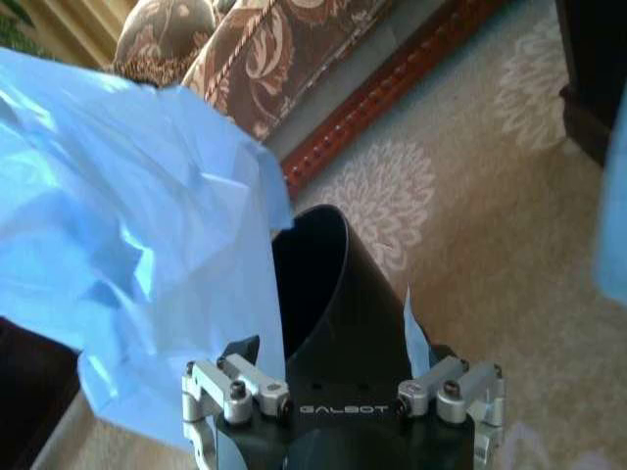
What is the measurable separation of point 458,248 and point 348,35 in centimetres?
42.6

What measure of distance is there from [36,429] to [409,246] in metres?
2.17

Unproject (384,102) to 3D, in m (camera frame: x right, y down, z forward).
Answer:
(0.186, -0.285, 0.869)

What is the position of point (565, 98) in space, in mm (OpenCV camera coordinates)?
(415, -179, 525)

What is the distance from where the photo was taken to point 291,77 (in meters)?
0.76

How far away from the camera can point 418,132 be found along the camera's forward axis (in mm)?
865

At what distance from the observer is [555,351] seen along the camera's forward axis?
0.44 meters

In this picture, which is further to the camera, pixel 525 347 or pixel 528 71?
pixel 528 71

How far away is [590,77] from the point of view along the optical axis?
0.47 meters

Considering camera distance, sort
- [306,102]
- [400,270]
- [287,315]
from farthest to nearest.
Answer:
1. [306,102]
2. [400,270]
3. [287,315]

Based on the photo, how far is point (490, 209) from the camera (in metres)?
0.61

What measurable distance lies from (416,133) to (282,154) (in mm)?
385

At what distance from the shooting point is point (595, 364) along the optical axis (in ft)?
1.33

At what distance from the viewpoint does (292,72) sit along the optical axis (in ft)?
2.49

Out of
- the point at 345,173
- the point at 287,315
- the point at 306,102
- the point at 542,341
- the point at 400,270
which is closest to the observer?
the point at 542,341

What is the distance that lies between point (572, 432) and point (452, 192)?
0.40 metres

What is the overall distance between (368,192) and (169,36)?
0.65 meters

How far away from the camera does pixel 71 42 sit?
2163mm

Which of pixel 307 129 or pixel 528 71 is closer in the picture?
pixel 528 71

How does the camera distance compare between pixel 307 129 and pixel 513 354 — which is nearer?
pixel 513 354

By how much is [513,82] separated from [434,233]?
325 mm

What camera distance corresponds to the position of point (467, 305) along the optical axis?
21.94 inches

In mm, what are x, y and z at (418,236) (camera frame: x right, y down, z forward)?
(226, -8, 704)
